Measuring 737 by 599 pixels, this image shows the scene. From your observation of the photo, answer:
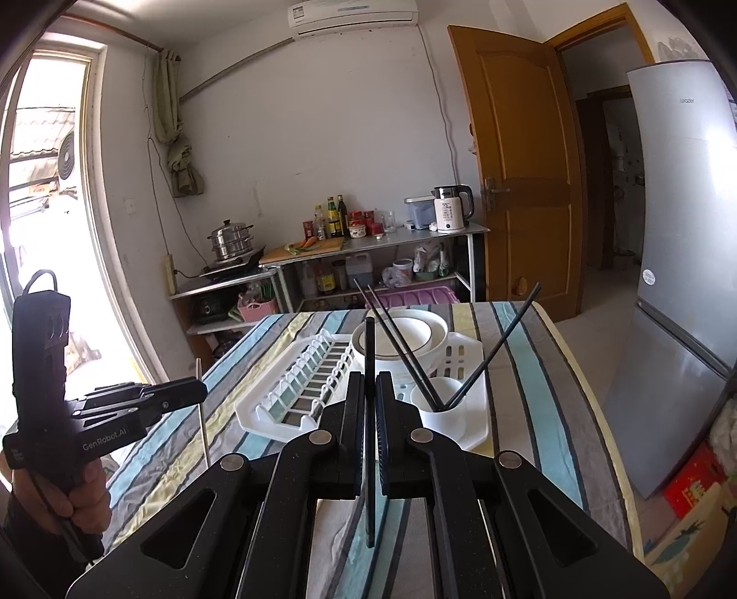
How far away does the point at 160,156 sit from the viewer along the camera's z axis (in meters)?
1.26

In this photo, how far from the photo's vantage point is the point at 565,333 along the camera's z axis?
1556 mm

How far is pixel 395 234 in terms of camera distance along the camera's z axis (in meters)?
1.55

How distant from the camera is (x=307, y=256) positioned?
1.37 metres

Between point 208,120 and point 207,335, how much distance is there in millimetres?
1504

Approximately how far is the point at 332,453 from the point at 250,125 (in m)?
2.02

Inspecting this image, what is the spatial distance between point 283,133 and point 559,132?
5.693ft

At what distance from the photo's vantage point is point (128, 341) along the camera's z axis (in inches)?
45.30

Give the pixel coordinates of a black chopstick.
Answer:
(370,438)

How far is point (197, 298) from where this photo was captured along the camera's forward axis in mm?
1576

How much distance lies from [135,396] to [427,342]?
37.0 centimetres

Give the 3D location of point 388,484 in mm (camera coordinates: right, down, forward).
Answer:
(6, 47, 65)

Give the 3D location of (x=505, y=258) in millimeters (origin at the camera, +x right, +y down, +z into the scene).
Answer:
(812, -295, 1495)

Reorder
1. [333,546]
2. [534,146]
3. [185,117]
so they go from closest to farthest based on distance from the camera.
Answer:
[333,546]
[534,146]
[185,117]

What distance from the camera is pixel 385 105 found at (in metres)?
1.45

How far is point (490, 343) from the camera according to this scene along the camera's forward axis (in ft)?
1.65

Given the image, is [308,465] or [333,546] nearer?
[308,465]

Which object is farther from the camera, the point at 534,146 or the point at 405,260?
the point at 405,260
